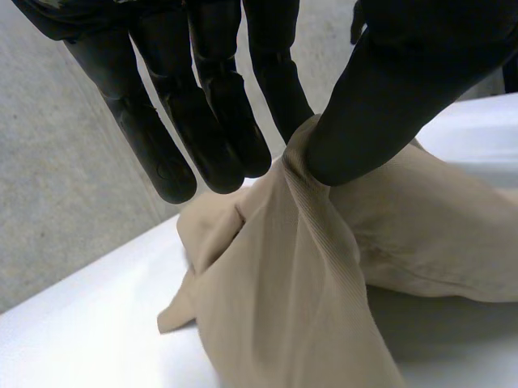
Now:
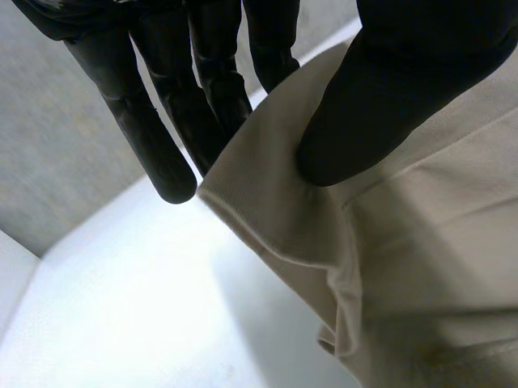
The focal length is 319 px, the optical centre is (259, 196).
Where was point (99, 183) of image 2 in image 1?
out of view
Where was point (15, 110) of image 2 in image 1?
out of view
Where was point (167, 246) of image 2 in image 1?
out of view
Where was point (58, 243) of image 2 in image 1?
out of view
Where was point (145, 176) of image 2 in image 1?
[30, 299]
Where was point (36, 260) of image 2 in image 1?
out of view
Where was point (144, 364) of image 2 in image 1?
out of view
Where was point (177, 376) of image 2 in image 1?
out of view
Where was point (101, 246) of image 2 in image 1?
out of view
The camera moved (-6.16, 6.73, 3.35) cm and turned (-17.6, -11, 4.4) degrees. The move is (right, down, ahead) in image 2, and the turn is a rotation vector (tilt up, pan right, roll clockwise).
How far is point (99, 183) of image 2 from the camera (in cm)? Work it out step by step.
Same point in image 1: out of view, so can't triangulate
Depth ≈ 67.3 cm
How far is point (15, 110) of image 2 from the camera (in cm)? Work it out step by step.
Same point in image 1: out of view, so can't triangulate
Depth ≈ 57.8 cm
